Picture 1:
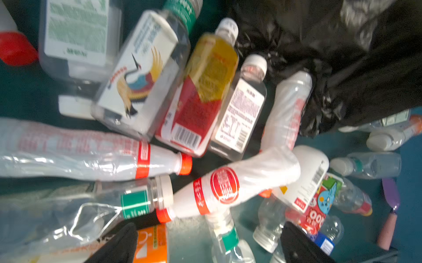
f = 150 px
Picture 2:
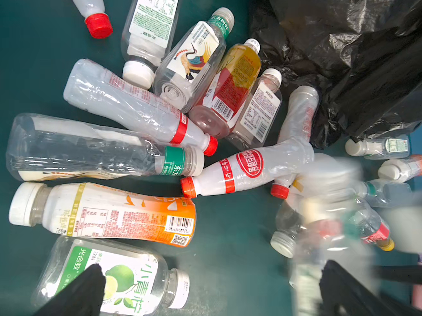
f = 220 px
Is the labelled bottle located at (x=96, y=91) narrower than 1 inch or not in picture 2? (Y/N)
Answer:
N
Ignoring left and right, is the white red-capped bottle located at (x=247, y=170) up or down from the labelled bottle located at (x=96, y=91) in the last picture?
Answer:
down
